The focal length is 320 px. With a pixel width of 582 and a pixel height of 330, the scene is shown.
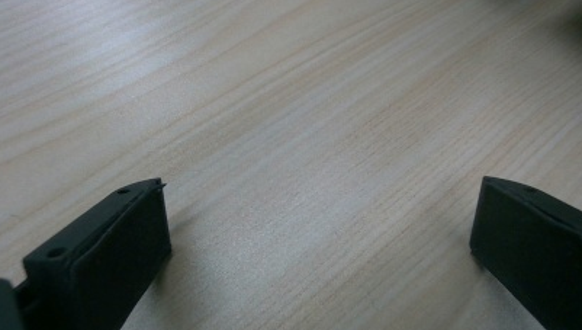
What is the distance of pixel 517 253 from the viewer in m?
0.07

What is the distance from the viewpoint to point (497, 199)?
71 mm

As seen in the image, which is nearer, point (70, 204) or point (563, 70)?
point (70, 204)

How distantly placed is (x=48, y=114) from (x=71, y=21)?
0.05 metres

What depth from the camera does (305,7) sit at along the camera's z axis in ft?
0.49

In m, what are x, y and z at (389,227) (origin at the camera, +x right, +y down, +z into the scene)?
(0.032, 0.020, 0.101)

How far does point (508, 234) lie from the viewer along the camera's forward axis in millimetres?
68

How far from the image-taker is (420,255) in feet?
0.32

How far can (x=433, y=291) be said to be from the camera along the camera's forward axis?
9.2 cm

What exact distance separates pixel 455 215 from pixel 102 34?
162 mm

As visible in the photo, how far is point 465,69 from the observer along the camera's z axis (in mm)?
132

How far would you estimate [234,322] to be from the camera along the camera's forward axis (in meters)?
0.09

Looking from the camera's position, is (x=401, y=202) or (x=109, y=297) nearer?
(x=109, y=297)

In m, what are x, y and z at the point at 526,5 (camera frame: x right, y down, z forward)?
(0.114, -0.077, 0.150)

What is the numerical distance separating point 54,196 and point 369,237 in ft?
0.34

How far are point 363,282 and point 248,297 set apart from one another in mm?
34

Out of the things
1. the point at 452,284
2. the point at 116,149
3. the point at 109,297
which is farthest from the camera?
the point at 116,149

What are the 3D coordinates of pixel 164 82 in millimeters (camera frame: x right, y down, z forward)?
(-51, -34, 128)

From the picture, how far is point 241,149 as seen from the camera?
0.11 metres

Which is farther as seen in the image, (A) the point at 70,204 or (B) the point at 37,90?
(B) the point at 37,90

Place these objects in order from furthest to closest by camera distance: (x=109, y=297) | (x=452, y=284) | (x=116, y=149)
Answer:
(x=116, y=149), (x=452, y=284), (x=109, y=297)

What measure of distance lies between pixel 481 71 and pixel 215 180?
117 mm

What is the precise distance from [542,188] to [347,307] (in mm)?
79
